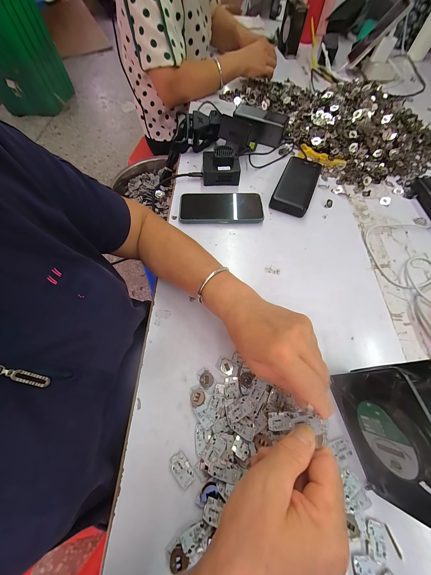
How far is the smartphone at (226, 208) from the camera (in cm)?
40.7
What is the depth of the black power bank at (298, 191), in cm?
43.4
